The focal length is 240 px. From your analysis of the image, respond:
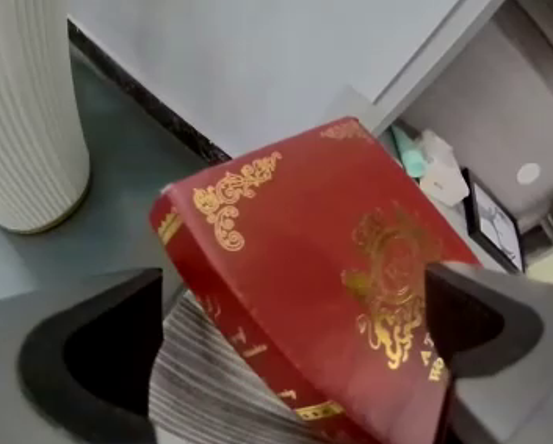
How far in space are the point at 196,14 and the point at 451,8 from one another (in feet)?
1.445

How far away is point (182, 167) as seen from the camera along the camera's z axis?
22.09 inches

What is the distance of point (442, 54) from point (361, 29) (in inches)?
6.35

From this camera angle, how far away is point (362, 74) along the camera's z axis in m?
0.315

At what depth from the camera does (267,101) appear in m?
0.408

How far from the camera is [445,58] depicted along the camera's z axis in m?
0.167

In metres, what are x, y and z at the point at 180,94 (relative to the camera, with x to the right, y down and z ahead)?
(-0.226, -0.284, 0.469)

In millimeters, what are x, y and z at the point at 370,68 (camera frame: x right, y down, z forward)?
(151, -235, 303)

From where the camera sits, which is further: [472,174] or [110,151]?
[110,151]

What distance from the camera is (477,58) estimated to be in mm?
220

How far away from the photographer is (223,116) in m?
0.470

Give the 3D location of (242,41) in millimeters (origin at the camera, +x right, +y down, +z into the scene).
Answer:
(-64, -316, 337)

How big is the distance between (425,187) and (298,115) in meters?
0.254

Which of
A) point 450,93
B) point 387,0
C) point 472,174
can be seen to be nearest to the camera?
point 387,0

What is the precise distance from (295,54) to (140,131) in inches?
17.17

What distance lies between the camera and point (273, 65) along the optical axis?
13.83 inches

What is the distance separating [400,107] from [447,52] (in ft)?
0.253

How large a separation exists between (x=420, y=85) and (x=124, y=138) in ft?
2.007

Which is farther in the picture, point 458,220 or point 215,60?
point 215,60

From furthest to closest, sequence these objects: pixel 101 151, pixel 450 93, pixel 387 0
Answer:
pixel 101 151
pixel 450 93
pixel 387 0

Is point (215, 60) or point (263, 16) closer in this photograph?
point (263, 16)

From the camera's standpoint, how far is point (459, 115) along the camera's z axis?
29.0 cm

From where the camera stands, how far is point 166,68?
0.431m
